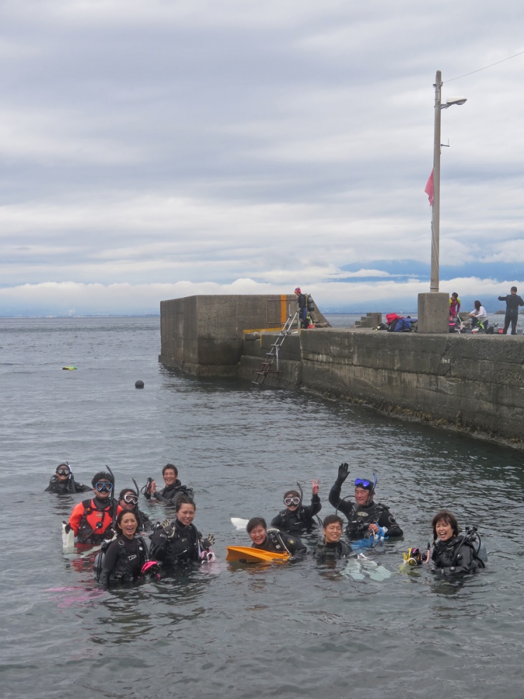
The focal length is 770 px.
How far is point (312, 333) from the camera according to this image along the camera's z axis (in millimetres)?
22797

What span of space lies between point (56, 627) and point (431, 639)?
3.33 metres

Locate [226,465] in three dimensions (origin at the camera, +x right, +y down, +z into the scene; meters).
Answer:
(-0.64, 2.07, 13.81)

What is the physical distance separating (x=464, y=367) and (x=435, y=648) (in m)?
9.41

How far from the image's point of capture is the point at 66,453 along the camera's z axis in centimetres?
1553

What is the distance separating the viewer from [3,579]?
822 cm

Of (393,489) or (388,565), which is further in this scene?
(393,489)

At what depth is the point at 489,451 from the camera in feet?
44.5

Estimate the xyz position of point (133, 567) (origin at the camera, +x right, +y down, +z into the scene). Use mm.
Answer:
(-1305, 2210, 7816)

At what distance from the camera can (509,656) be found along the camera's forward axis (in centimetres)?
621

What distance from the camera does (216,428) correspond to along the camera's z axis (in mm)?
17969

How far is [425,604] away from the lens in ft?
23.8

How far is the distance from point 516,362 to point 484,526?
4.83 meters

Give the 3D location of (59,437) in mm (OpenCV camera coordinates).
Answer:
(-4584, 1987, 17500)

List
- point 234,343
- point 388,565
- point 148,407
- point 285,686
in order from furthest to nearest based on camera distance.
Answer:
point 234,343 → point 148,407 → point 388,565 → point 285,686

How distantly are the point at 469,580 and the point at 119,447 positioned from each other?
378 inches

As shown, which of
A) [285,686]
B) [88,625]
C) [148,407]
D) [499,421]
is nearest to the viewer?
[285,686]

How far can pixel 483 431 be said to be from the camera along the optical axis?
14.6 m

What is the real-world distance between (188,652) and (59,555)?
3087 mm

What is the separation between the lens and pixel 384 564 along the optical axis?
8.40 meters

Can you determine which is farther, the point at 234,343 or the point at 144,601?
the point at 234,343

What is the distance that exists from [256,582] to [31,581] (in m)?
2.38

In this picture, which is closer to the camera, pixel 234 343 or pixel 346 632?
pixel 346 632
